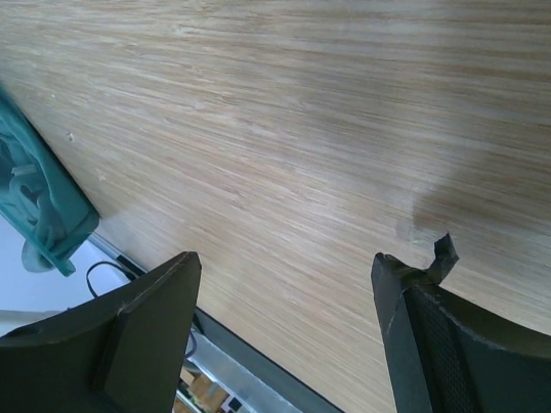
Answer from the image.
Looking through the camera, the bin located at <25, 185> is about 50.7 cm away.
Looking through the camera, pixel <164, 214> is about 34.7 cm away.
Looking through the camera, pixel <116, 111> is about 26.5 cm away.
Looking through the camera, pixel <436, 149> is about 11.5 cm away.
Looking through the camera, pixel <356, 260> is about 18.6 cm away.
